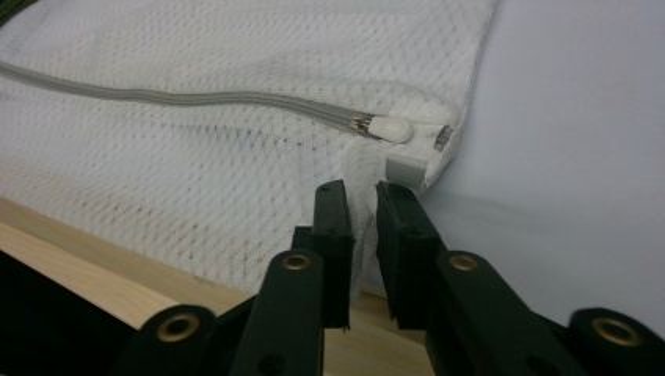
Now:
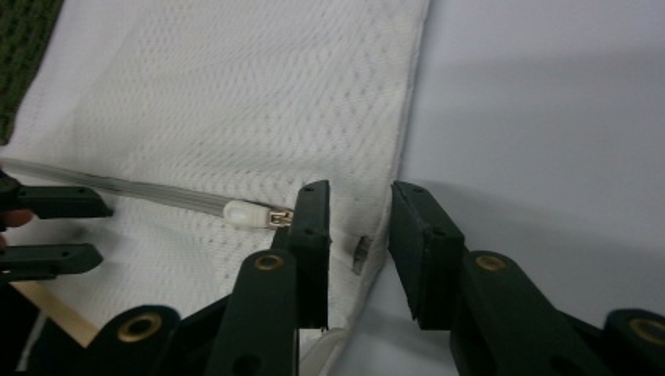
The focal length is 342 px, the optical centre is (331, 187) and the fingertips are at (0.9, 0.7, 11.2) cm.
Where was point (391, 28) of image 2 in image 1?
[472, 4]
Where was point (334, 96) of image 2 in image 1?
[418, 42]
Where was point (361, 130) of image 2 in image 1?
[440, 67]
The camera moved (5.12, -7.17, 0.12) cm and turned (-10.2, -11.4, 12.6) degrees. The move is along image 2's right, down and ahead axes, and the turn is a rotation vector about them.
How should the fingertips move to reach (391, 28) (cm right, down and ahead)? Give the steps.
Match in image 1: (472, 4)
Lens distortion: small
Without the rotation = (472, 4) rotated by (10.2, 11.4, -12.6) degrees = (523, -154)
Shift in y = -154 − 28 = -182 px
Pixels from centre = -154 − 187 = -341 px
Depth = (focal length × move down − pixels from centre × move ahead) ÷ shift = (342 × (-7.17) − (-341) × 0.12) ÷ (-182) = (-2452.14 − (-40.92)) ÷ (-182) = -2411.22 ÷ (-182) = 13.2 cm
Right of the camera = (x − centre x) × depth ÷ focal length = (391 − 331) × 13.2 ÷ 342 = 2.3 cm
Down from the camera = (y − centre y) × depth ÷ focal length = (28 − 187) × 13.2 ÷ 342 = -6.1 cm
From the fingertips = (right, down, depth) − fingertips = (2.3, -6.1, 13.2) − (0.9, 0.7, 11.2) = (1.4, -6.8, 2.0) cm
Is that point where the fingertips would close? no
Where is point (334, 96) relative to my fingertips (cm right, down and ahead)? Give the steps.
Match in image 1: (418, 42)
Lens distortion: small
Without the rotation = (418, 42) rotated by (10.2, 11.4, -12.6) degrees = (461, -77)
Shift in y = -77 − 96 = -173 px
Pixels from centre = -77 − 187 = -264 px
Depth = (focal length × move down − pixels from centre × move ahead) ÷ shift = (342 × (-7.17) − (-264) × 0.12) ÷ (-173) = (-2452.14 − (-31.68)) ÷ (-173) = -2420.46 ÷ (-173) = 14.0 cm
Right of the camera = (x − centre x) × depth ÷ focal length = (334 − 331) × 14.0 ÷ 342 = 0.1 cm
Down from the camera = (y − centre y) × depth ÷ focal length = (96 − 187) × 14.0 ÷ 342 = -3.7 cm
From the fingertips = (right, down, depth) − fingertips = (0.1, -3.7, 14.0) − (0.9, 0.7, 11.2) = (-0.8, -4.4, 2.8) cm
Is that point where the fingertips would close? no
